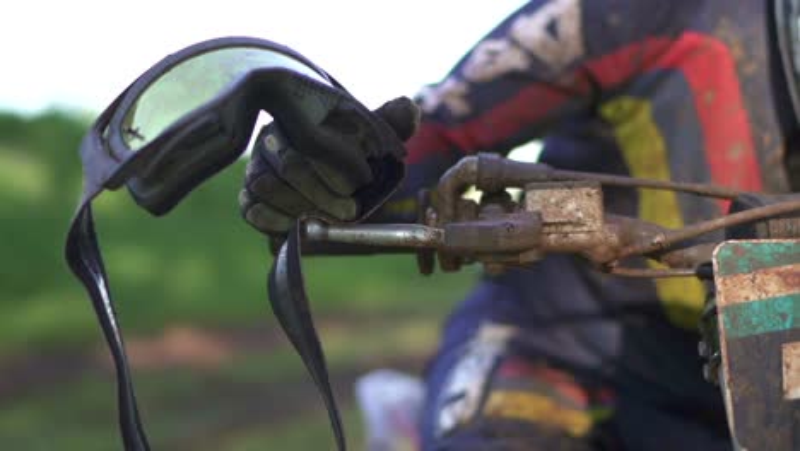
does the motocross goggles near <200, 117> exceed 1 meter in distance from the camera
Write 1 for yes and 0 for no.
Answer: 1
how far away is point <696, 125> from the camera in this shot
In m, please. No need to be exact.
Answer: 2.2
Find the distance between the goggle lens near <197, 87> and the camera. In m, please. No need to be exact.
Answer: 1.6
